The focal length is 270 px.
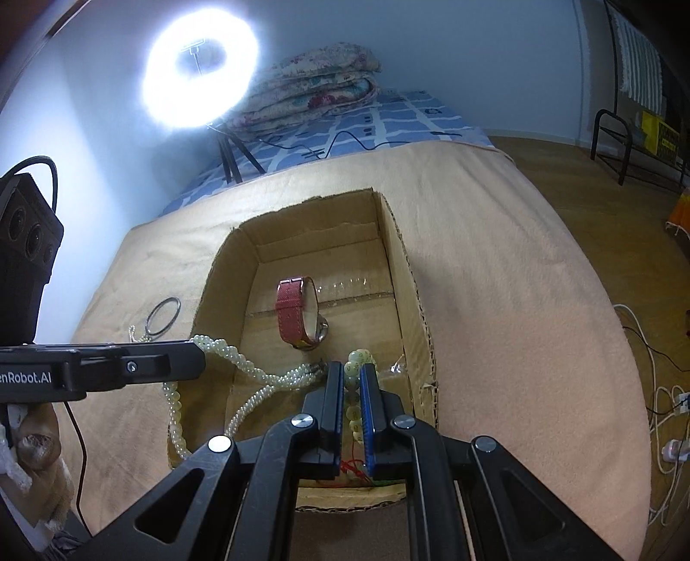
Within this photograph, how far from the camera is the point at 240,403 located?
0.634 ft

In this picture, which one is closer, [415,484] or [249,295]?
[415,484]

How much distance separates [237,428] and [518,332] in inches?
9.43

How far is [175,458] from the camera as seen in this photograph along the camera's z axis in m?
0.139

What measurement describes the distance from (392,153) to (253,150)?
0.597 meters

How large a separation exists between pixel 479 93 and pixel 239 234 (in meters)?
1.594

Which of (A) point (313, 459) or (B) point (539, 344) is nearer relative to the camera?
(A) point (313, 459)

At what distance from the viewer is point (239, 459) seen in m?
0.064

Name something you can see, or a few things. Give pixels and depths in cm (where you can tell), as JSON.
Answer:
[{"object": "open cardboard box", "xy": [414, 294], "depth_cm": 15.8}, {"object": "ring light", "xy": [201, 61]}, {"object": "pink-strapped watch", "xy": [300, 317], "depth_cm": 18.5}, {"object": "necklace", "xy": [242, 367]}, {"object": "dark metal bangle", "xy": [162, 315]}, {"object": "pale green bead bracelet", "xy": [355, 389]}]

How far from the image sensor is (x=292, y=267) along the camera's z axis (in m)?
0.288

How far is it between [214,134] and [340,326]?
561 millimetres

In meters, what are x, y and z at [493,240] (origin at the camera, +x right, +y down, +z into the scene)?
(0.162, -0.066, 0.255)

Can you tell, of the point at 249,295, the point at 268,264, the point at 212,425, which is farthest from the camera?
the point at 268,264

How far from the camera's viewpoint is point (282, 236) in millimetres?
286

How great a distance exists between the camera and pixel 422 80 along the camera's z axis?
3.370 feet

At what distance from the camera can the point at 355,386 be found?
0.393 ft

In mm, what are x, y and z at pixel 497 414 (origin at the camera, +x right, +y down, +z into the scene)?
(108, 82, 155)

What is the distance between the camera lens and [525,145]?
3.567 ft
